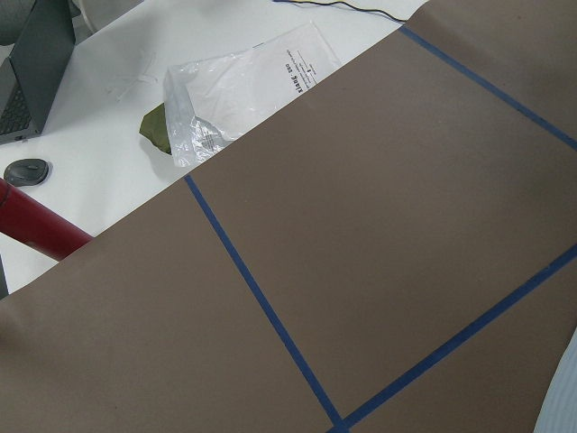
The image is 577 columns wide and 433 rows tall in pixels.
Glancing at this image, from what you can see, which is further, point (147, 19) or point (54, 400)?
point (147, 19)

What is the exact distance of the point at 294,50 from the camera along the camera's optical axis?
840mm

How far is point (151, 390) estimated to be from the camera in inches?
19.17

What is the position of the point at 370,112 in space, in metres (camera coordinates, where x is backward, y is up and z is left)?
(-0.589, 0.150, -0.114)

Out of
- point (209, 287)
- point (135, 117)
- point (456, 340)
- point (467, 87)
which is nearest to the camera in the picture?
point (456, 340)

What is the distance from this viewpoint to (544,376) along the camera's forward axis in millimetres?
391

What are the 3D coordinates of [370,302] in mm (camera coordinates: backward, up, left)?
(-467, -93, -90)

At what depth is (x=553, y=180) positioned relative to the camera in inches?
18.67

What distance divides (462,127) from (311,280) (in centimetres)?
27.7

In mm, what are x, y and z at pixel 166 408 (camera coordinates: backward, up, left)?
(-473, -213, 138)

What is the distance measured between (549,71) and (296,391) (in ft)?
1.669

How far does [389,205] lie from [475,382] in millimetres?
215

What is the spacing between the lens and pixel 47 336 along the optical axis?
21.98 inches

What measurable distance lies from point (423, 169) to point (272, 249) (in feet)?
0.703

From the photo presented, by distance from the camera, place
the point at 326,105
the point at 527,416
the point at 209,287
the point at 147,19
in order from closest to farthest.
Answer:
the point at 527,416 → the point at 209,287 → the point at 326,105 → the point at 147,19

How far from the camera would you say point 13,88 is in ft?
3.116

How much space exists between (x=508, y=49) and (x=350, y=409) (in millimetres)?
512

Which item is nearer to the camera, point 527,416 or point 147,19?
point 527,416

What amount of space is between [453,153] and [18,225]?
608mm

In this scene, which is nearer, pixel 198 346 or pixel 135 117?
pixel 198 346

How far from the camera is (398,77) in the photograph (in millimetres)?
605

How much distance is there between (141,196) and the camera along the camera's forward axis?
77.4cm

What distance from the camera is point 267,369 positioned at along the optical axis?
463 millimetres
